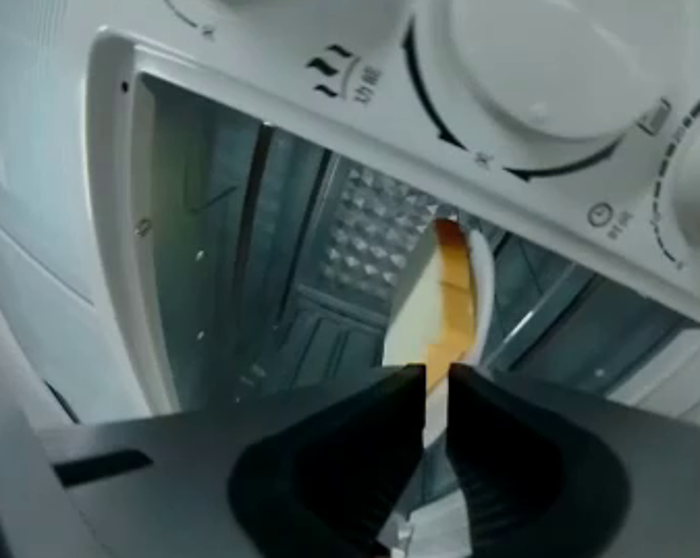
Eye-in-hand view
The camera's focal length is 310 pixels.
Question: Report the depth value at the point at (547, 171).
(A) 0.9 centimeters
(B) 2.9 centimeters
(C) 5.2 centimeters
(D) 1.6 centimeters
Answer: C

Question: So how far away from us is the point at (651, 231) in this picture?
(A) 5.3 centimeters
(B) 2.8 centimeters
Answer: A

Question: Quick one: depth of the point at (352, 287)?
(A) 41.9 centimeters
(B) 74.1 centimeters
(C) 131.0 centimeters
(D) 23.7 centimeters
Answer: A

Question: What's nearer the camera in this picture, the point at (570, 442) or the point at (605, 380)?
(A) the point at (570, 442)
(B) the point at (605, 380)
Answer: A

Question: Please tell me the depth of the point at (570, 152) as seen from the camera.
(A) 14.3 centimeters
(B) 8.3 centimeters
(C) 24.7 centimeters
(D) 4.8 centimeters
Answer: D

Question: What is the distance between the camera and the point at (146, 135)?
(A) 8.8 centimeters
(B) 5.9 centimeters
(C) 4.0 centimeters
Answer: A

